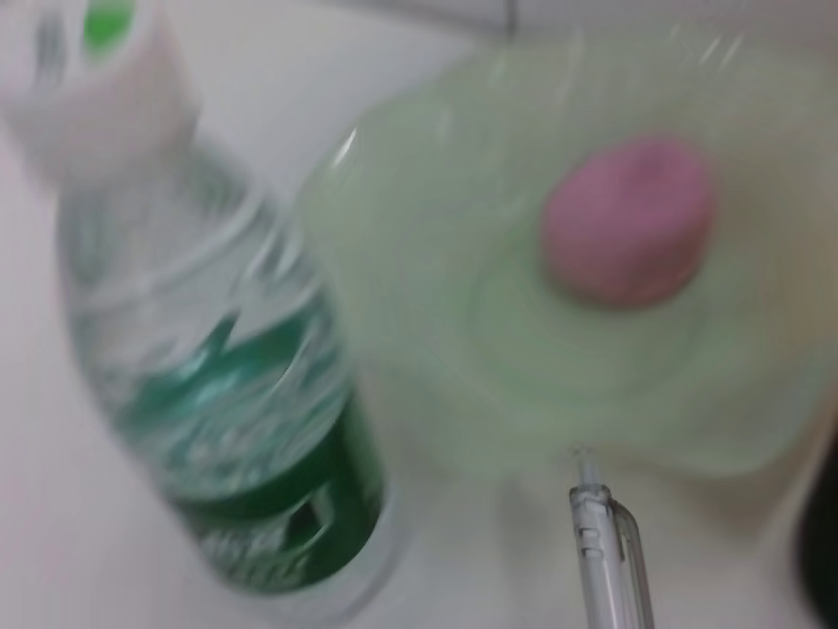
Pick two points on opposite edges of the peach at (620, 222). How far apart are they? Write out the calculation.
Physical span ≈ 6.2 cm
Edge pixels: (541, 222), (714, 222)
Span in the image = 714 − 541 = 173 px
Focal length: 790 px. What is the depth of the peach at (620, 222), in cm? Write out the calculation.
Depth = focal length × physical span / span in the image = 790 × 6.2 / 173 = 28.3 cm
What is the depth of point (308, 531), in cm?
20.5
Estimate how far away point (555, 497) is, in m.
0.254
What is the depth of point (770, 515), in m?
0.240
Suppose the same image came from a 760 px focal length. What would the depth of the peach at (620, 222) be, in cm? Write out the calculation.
Depth = focal length × physical span / span in the image = 760 × 6.2 / 173 = 27.2 cm
